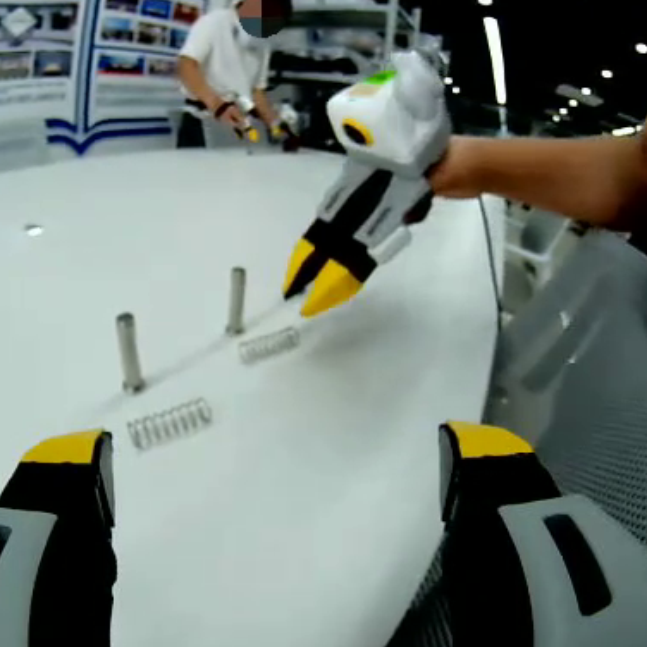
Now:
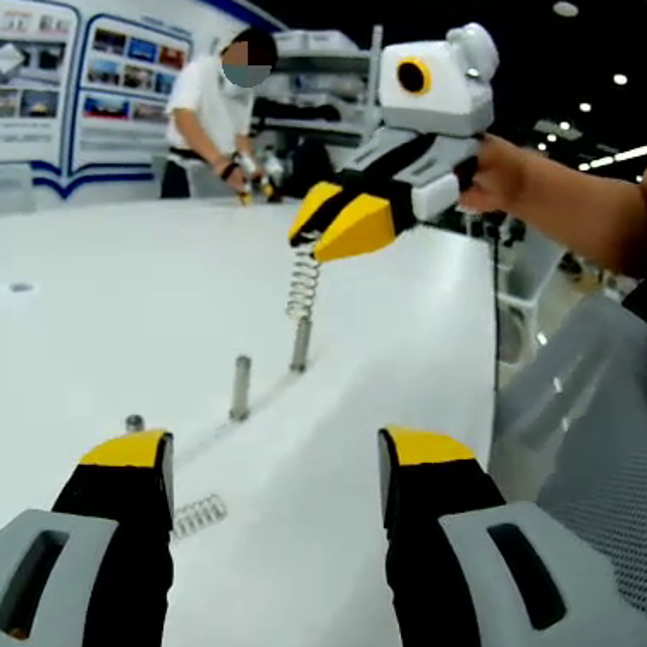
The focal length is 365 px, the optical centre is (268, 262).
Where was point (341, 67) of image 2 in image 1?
[358, 21]
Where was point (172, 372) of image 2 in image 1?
[173, 293]
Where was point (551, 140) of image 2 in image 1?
[572, 105]
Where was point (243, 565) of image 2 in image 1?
[221, 472]
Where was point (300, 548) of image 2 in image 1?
[281, 459]
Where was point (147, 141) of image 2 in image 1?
[163, 96]
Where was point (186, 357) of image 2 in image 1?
[188, 280]
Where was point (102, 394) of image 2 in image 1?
[103, 313]
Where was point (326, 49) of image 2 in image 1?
[342, 3]
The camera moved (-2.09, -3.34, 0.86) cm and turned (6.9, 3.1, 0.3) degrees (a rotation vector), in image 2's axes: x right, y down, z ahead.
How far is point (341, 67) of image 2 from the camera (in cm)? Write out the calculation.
In image 1: (358, 21)
Lens distortion: too large to triangulate
Estimated depth ≈ 243.2 cm
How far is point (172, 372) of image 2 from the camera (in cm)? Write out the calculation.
In image 1: (173, 293)
Lens distortion: too large to triangulate
Estimated depth ≈ 33.7 cm
